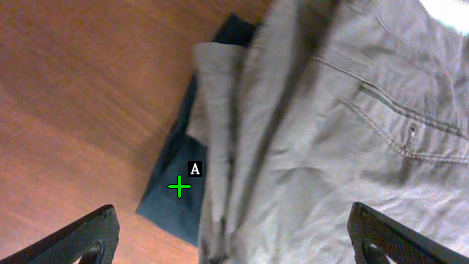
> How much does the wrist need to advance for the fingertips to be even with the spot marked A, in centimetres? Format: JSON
{"answer_cm": 11.8}
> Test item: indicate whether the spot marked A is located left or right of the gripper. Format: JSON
{"answer": "left"}
